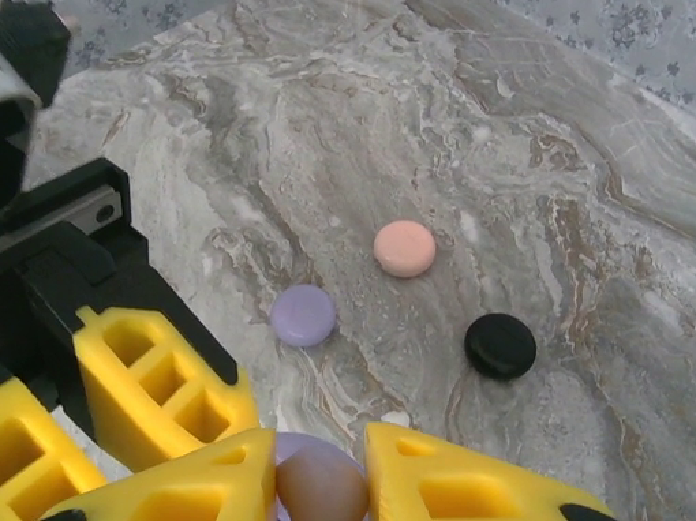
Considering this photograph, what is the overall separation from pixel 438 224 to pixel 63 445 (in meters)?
0.388

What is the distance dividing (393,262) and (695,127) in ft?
1.073

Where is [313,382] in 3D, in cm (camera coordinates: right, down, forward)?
(-2.6, 8.9, 39.1)

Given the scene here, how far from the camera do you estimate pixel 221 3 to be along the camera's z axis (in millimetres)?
667

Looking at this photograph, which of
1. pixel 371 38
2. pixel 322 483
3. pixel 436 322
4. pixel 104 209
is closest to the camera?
pixel 322 483

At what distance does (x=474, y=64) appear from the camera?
57.0 centimetres

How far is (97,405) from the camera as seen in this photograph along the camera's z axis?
126 mm

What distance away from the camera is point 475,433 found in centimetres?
37.0

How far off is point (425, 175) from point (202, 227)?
20.7cm

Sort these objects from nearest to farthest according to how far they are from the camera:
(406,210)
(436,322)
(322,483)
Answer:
(322,483), (436,322), (406,210)

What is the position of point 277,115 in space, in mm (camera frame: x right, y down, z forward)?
(-72, -149, 539)

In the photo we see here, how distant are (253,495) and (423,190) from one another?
1.417 feet

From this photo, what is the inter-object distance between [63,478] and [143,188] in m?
0.428

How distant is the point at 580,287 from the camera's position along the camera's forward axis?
1.396 feet

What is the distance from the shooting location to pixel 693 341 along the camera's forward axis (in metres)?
0.399

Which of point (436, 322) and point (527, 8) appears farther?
point (527, 8)

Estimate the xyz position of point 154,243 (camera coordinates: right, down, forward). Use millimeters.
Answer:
(-170, -15, 460)

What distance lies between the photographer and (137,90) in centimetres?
56.8

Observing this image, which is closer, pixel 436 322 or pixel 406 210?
pixel 436 322

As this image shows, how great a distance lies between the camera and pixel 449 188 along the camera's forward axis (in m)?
0.482

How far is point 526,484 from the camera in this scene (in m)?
0.070

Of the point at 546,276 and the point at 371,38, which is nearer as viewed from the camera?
the point at 546,276

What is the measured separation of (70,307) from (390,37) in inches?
22.04
